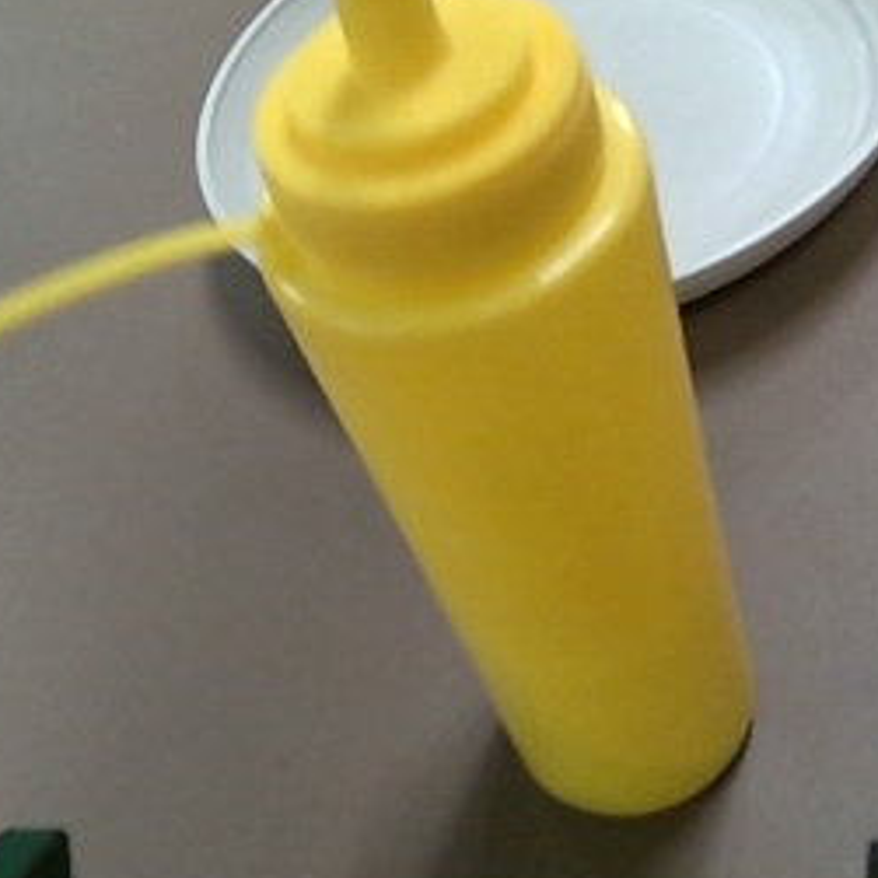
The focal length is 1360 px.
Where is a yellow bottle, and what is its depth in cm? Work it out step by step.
Pixel: (512, 442)
Edge pixels: (328, 394), (659, 213)
Span in the image = sqrt((659 - 328)^2 + (394 - 213)^2) = 377 px
True span: about 4.6 cm
Depth = focal length * true span / span in the image = 1360 * 4.6 / 377 = 16.6 cm
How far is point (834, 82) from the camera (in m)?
0.349
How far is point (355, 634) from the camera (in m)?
0.283
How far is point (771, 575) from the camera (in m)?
0.271
